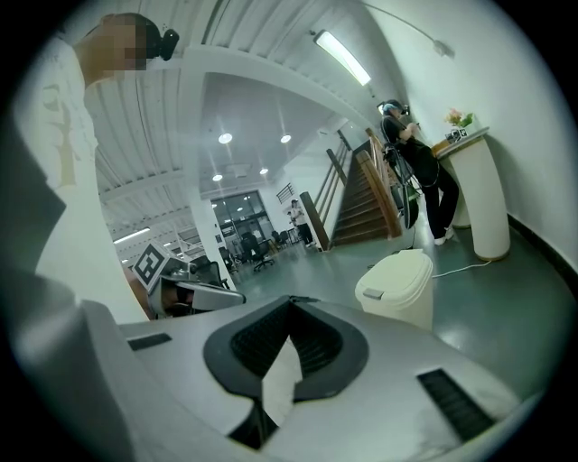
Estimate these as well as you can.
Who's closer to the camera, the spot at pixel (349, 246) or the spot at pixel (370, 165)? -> The spot at pixel (349, 246) and the spot at pixel (370, 165) differ in depth, and the closer of them is the spot at pixel (370, 165).
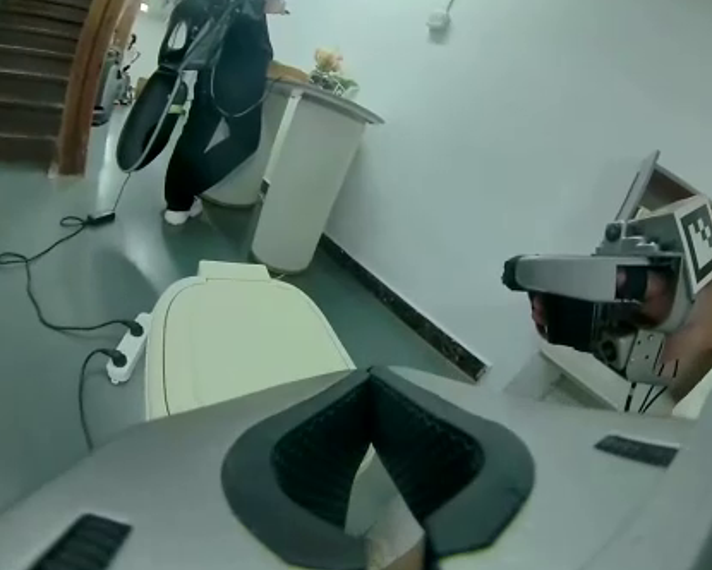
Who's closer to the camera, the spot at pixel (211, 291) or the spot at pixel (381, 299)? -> The spot at pixel (211, 291) and the spot at pixel (381, 299) differ in depth, and the closer of them is the spot at pixel (211, 291).
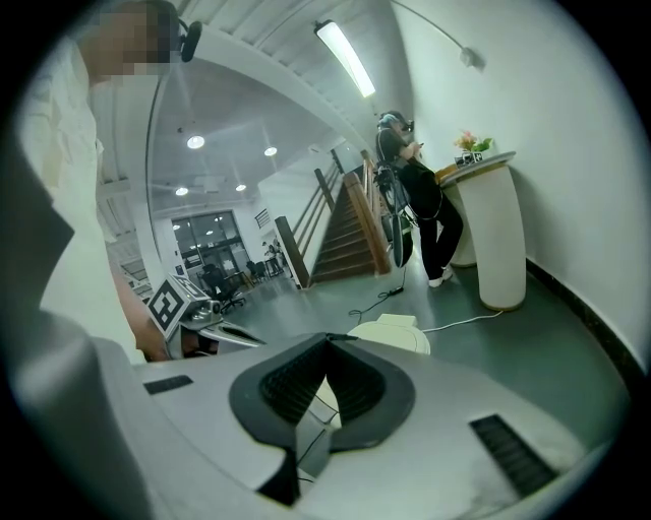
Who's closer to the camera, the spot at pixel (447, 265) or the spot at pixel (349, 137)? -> The spot at pixel (447, 265) and the spot at pixel (349, 137) differ in depth, and the closer of them is the spot at pixel (447, 265).
